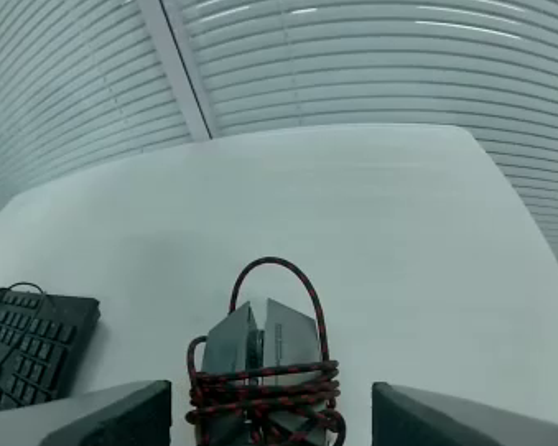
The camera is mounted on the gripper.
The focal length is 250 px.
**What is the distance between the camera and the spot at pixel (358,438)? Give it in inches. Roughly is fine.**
It's 4 in away.

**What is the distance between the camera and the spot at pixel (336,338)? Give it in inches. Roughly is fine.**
It's 6 in away.

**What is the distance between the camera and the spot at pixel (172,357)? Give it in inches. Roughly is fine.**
It's 6 in away.

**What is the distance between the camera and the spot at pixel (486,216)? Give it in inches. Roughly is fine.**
It's 8 in away.

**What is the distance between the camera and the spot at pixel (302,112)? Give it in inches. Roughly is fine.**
It's 15 in away.

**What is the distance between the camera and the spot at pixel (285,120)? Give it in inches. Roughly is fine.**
It's 15 in away.

